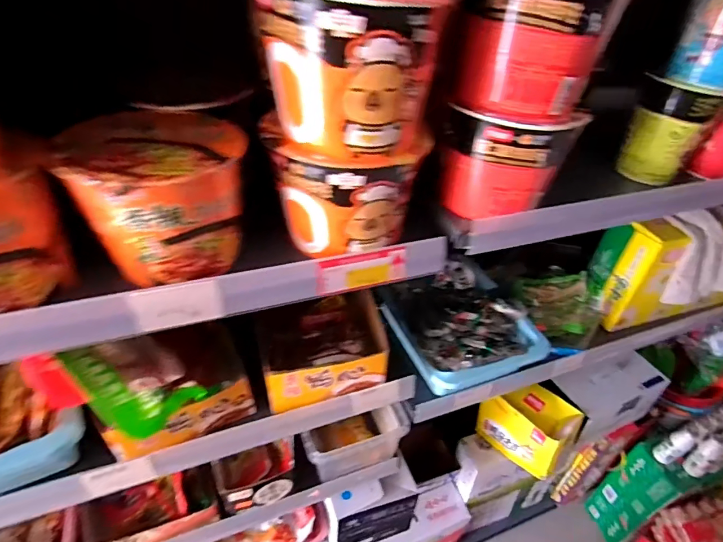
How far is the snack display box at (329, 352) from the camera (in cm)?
58.1
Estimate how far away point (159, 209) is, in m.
0.314
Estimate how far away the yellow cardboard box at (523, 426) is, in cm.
100.4
